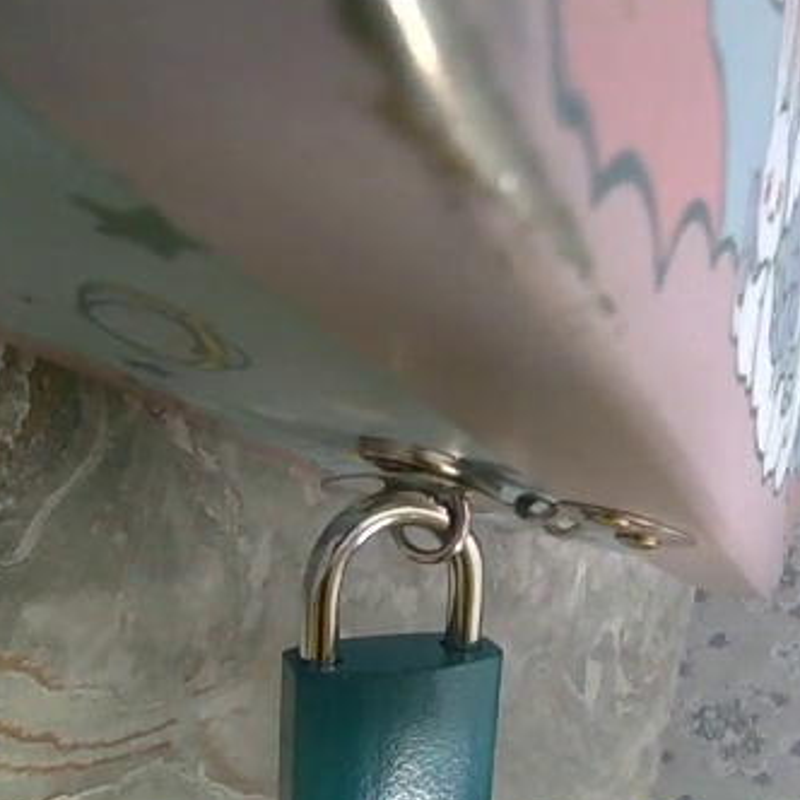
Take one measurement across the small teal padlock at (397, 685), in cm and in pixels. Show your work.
Real size ~ 2.4 cm
Opposite edges: (283, 685), (499, 685)
Apparent size = 499 - 283 = 216 px
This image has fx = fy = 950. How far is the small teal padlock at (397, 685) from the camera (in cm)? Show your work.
Distance = focal length * real size / apparent size = 950 * 2.4 / 216 = 10.6 cm
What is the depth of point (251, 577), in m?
0.153
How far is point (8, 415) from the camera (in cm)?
10.4
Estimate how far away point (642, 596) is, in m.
0.441
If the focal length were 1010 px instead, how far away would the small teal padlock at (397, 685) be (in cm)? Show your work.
Distance = focal length * real size / apparent size = 1010 * 2.4 / 216 = 11.2 cm
